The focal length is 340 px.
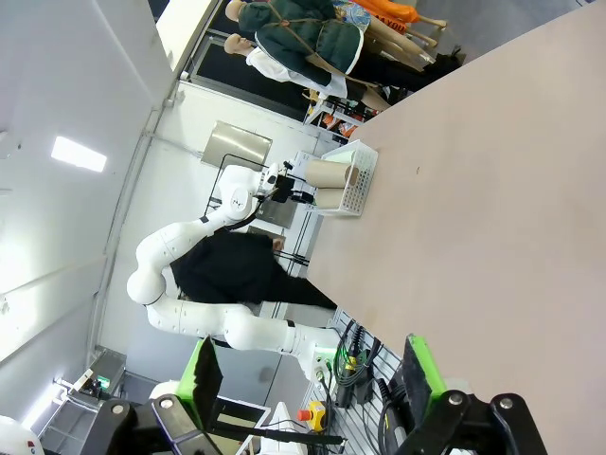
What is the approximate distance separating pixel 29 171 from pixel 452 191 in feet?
7.73

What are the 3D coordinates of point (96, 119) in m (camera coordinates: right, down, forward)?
(-1.759, -0.978, 2.378)

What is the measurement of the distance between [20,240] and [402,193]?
239.5 cm

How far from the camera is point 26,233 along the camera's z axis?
1828 mm

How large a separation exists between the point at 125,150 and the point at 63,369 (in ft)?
8.16

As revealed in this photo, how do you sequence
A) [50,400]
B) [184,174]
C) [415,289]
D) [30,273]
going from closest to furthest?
[415,289]
[30,273]
[50,400]
[184,174]

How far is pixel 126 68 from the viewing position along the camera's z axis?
8.206ft

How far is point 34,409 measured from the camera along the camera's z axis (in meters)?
2.16

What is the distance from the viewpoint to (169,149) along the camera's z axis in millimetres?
3852

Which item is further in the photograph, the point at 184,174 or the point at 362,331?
the point at 184,174

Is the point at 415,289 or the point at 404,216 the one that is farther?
the point at 404,216

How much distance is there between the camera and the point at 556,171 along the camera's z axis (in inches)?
13.63

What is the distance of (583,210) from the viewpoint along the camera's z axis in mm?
295

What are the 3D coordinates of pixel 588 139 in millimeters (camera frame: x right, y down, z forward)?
(338, -117, 301)

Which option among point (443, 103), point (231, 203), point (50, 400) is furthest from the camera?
point (50, 400)

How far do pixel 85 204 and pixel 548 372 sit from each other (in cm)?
335.4

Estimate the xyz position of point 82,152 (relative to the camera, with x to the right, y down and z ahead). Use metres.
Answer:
(-1.835, -0.696, 2.340)

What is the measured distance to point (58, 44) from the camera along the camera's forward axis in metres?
1.43

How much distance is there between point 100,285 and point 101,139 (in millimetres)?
1864

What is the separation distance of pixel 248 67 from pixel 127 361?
4027mm

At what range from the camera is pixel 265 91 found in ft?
13.39

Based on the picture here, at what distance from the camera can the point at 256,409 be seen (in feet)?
3.45

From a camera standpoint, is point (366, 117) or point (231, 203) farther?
point (366, 117)
